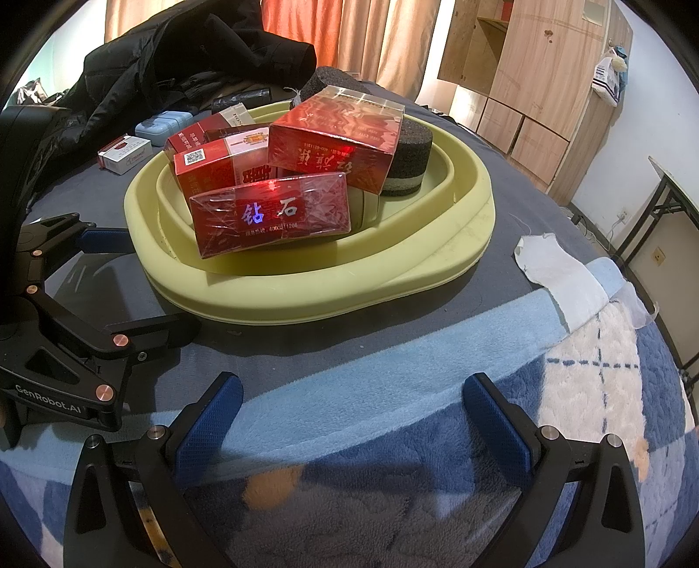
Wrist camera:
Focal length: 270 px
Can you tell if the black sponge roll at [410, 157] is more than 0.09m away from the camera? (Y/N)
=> Y
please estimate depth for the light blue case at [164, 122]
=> The depth is 0.248m.
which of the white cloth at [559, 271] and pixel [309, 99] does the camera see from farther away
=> It would be the white cloth at [559, 271].
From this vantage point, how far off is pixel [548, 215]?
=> Its depth is about 0.203m.
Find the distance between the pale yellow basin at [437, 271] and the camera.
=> Around 0.115m.
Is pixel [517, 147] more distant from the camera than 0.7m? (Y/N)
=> Y
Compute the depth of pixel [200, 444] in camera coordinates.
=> 0.068m from the camera.
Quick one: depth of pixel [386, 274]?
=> Roughly 0.108m from the viewpoint.
